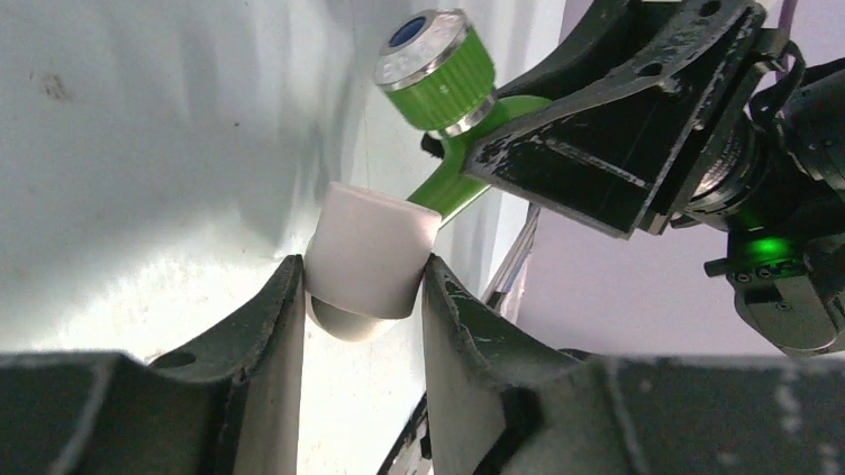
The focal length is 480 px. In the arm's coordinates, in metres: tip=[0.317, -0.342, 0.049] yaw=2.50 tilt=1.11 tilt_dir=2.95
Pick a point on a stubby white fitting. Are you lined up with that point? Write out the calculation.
Stubby white fitting: at (375, 233)
Going straight down, the gripper lands at: (268, 231)
Gap right in the image ≈ -0.013 m (as if seen from straight overhead; perspective puts the point's pixel right of the landing spot)
Gap up in the image ≈ 0.021 m
Image right, in the arm's axes = (cos(yaw), sin(yaw)) = (cos(2.50), sin(2.50)) = (-0.801, 0.598)
Image up, in the arm's axes = (-sin(yaw), cos(yaw)) = (-0.598, -0.801)
Move = gap right × image right + gap up × image up = -0.013 × (-0.801, 0.598) + 0.021 × (-0.598, -0.801) = (-0.002, -0.025) m
Goal = tip + move = (0.317, -0.342) + (-0.002, -0.025) = (0.315, -0.367) m
Length of the move = √((-0.002)² + (-0.025)²) = 0.025 m
Lined up (within 0.02 m)? 0.025 ≥ 0.02, so no
